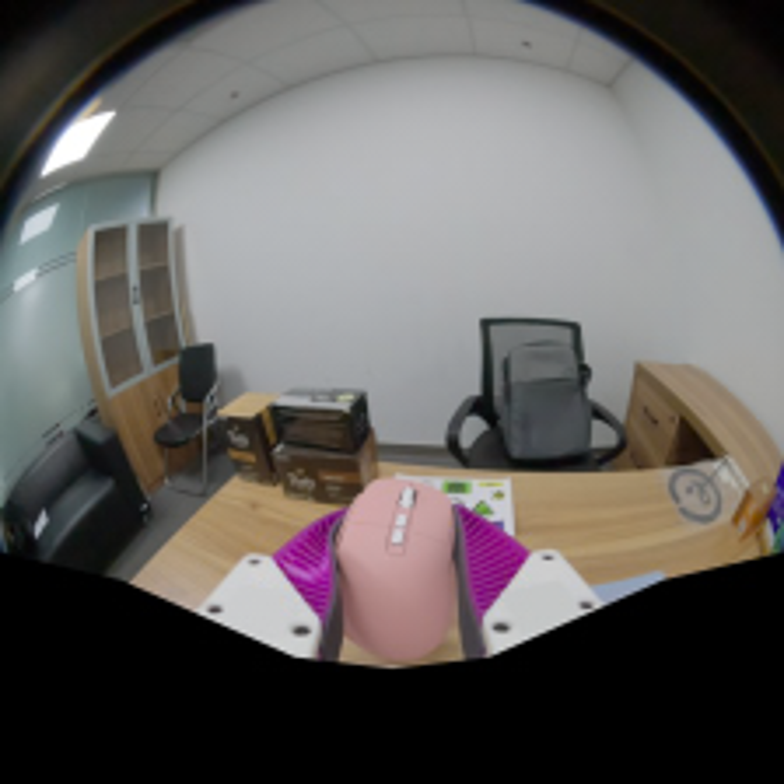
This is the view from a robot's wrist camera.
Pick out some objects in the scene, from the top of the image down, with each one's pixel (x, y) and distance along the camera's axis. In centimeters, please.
- black office chair: [533, 400]; 97.0 cm
- black chair: [194, 404]; 202.7 cm
- gray backpack: [544, 404]; 95.6 cm
- black box: [309, 418]; 43.1 cm
- brown cardboard box: [250, 421]; 46.9 cm
- brown cardboard box: [306, 474]; 45.5 cm

